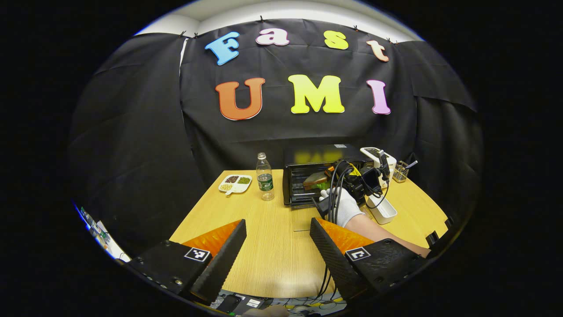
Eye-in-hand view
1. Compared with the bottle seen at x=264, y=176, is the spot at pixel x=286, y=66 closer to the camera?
no
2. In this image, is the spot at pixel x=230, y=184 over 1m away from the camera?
no
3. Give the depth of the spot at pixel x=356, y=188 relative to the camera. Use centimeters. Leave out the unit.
29
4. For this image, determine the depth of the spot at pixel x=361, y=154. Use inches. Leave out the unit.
19
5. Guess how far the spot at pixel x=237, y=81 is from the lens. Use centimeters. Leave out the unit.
69
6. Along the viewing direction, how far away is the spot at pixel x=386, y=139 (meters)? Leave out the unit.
0.81
